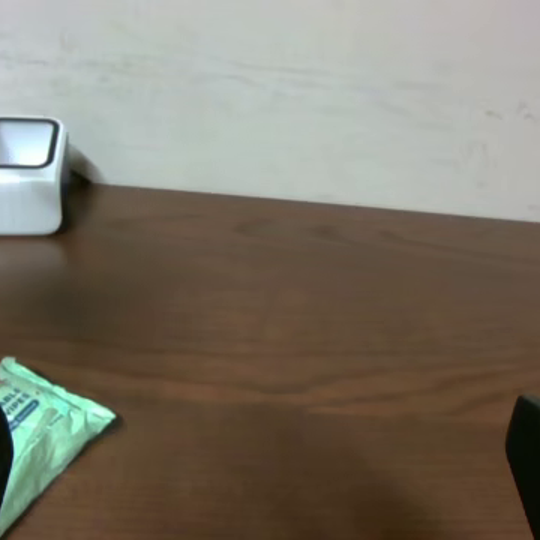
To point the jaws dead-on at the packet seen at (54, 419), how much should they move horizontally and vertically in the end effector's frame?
left: 10.8 centimetres, down: 11.0 centimetres

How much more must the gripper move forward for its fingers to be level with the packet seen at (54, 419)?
about 12.9 centimetres

